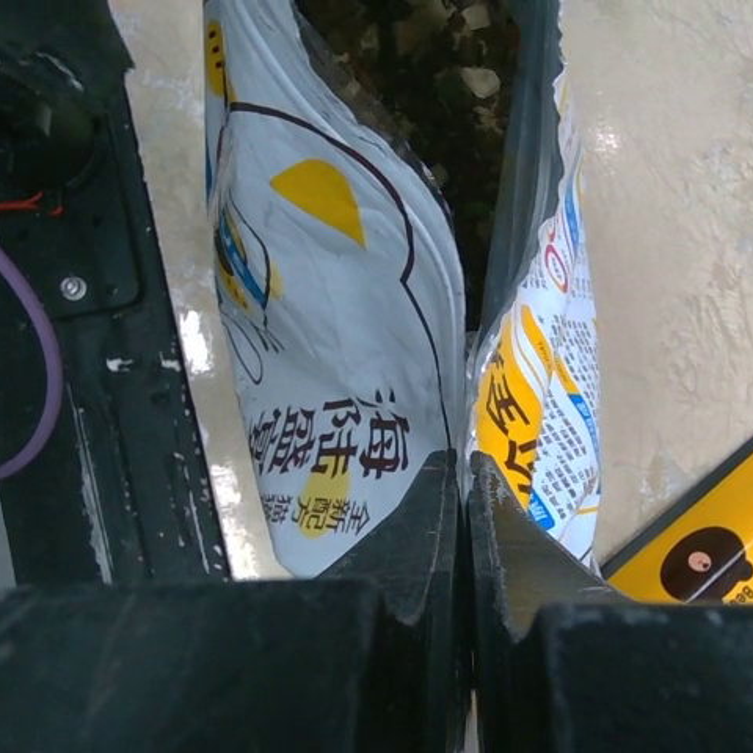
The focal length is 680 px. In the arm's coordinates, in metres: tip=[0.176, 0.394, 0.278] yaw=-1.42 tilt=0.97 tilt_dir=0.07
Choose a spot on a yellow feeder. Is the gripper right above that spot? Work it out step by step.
Yellow feeder: pixel (723, 549)
Where the gripper would land: (413, 498)
Error right in the image ≈ 0.174 m
Error up in the image ≈ -0.028 m
Image right, in the arm's axes = (cos(yaw), sin(yaw)) = (cos(-1.42), sin(-1.42)) = (0.150, -0.989)
Image up, in the arm's axes = (-sin(yaw), cos(yaw)) = (0.989, 0.150)
Move = error right × image right + error up × image up = 0.174 × (0.150, -0.989) + (-0.028) × (0.989, 0.150) = (-0.002, -0.176) m
Target = tip + move = (0.176, 0.394) + (-0.002, -0.176) = (0.174, 0.218) m
Distance to move = √((-0.002)² + (-0.176)²) = 0.176 m
Lined up (within 0.02 m)? 0.176 ≥ 0.02, so no
